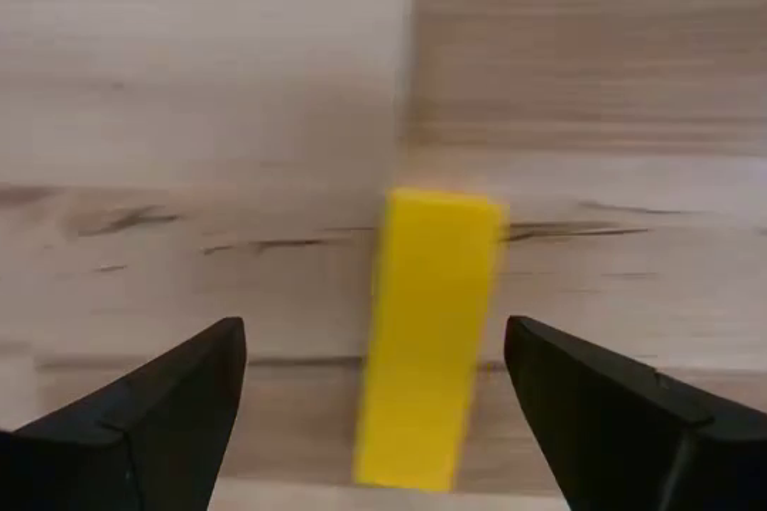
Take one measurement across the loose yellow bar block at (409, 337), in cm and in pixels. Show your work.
Real size: about 2.7 cm
Endpoints: (372, 332), (478, 348)
Apparent size = sqrt((478 - 372)^2 + (348 - 332)^2) = 107 px
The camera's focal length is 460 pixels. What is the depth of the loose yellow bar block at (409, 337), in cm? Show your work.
Distance from the camera = focal length * real size / apparent size = 460 * 2.7 / 107 = 11.6 cm
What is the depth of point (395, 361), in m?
0.118
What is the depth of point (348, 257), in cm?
12.3
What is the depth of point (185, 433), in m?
0.074
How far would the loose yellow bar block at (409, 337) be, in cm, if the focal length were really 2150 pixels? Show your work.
Distance from the camera = focal length * real size / apparent size = 2150 * 2.7 / 107 = 54.3 cm
